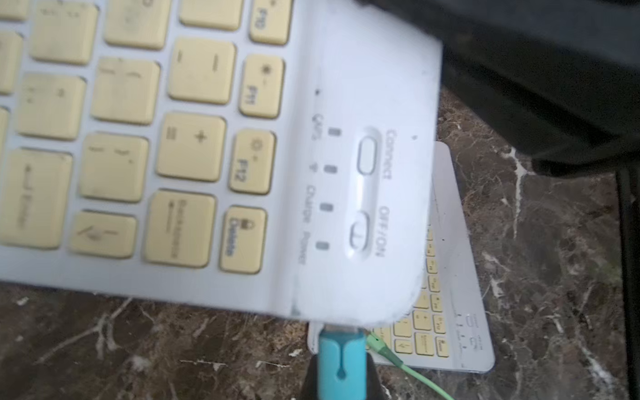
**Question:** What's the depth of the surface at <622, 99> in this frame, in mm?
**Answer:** 57 mm

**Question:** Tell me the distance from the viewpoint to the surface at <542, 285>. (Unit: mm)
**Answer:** 274 mm

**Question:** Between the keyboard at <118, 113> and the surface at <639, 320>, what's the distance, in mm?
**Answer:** 394 mm

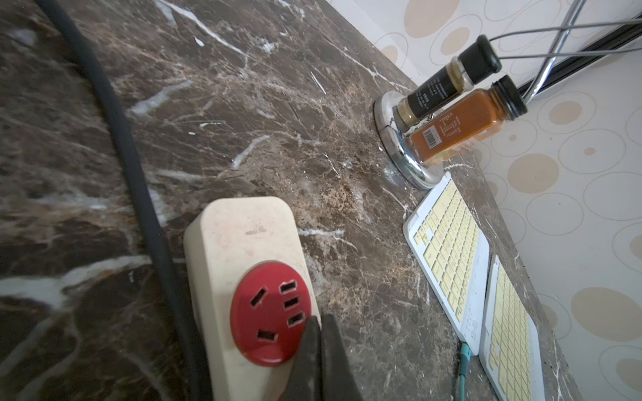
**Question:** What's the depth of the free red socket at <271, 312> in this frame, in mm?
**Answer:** 86 mm

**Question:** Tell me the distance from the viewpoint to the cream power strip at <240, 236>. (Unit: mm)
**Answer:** 94 mm

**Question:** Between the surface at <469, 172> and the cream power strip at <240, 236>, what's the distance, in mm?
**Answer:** 604 mm

